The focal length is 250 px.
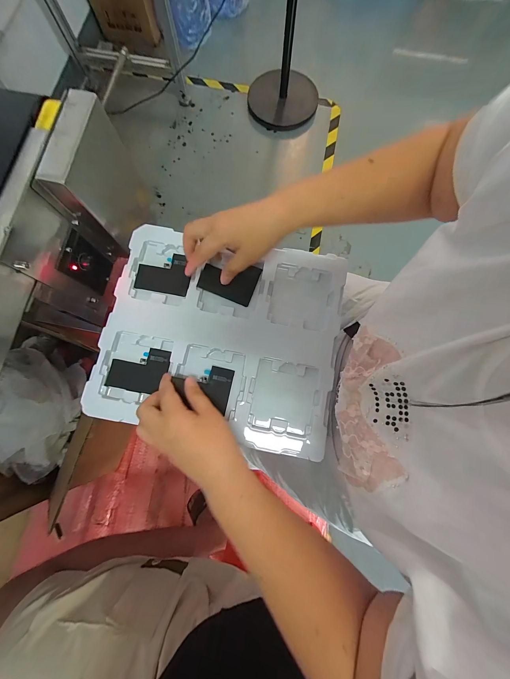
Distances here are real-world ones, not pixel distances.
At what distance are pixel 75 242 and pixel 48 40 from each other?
1.360 metres

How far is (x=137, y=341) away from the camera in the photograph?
35.1cm

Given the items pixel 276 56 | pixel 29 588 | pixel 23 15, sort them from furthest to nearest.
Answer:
pixel 276 56 > pixel 23 15 > pixel 29 588

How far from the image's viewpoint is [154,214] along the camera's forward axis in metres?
1.091

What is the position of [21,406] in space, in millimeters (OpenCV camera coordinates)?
(-549, 157, 594)

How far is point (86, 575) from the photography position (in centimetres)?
42.8

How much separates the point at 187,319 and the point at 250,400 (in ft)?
0.458

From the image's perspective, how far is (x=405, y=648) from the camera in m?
0.138

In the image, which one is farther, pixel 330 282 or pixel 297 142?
pixel 297 142

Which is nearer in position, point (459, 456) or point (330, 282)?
point (459, 456)

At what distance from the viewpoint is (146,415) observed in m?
0.279

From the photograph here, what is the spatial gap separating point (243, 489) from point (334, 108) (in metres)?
1.640

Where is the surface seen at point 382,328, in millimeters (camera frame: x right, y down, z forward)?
(114, -10, 226)

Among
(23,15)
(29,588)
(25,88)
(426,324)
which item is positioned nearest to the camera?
(426,324)

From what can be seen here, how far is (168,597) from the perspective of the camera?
0.385 meters

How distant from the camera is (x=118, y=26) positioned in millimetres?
1224

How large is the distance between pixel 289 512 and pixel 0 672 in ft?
1.551

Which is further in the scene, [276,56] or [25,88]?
[276,56]

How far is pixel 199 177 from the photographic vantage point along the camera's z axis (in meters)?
1.166

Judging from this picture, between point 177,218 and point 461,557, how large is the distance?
125.3cm

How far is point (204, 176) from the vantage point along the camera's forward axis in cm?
117.0

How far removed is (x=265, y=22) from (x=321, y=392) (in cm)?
214.2

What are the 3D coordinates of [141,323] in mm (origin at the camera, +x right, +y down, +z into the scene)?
(-156, -22, 346)
